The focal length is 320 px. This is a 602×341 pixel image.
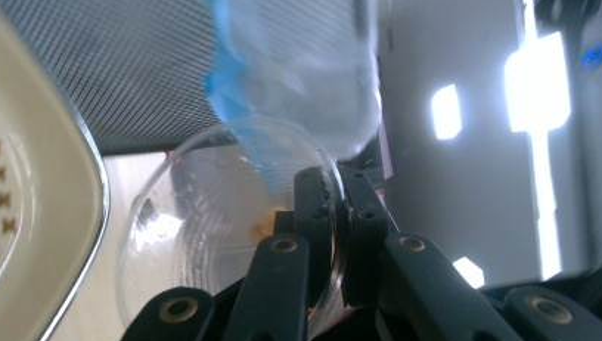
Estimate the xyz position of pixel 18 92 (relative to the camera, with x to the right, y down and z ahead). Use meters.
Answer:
(-0.116, -0.032, 0.130)

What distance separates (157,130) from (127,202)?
7.67 inches

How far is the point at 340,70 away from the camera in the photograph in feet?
0.513

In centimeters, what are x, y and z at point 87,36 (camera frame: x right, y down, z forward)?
(-10.9, -6.9, 16.2)

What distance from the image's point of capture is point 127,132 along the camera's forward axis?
220 mm

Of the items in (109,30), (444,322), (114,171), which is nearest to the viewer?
(444,322)

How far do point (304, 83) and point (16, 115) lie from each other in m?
0.127

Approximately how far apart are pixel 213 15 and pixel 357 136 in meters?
0.095

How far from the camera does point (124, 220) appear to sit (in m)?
0.362

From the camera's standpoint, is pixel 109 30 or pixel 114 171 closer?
pixel 109 30

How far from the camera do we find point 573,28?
921 mm

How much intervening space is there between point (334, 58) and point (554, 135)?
125.0cm

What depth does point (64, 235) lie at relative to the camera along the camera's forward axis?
0.457 ft

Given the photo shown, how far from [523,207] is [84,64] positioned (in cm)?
142.4

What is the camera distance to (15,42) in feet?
0.397

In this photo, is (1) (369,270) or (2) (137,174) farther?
(2) (137,174)

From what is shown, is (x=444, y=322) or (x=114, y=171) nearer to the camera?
(x=444, y=322)

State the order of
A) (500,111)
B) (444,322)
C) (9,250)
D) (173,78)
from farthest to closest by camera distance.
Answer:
(500,111)
(173,78)
(9,250)
(444,322)

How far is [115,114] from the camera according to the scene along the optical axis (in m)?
0.203

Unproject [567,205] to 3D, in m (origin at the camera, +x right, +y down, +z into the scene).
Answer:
(0.921, 0.123, 1.111)

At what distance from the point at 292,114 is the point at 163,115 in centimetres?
9.3

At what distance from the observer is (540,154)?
3.686 feet

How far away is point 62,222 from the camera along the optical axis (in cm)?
14.2
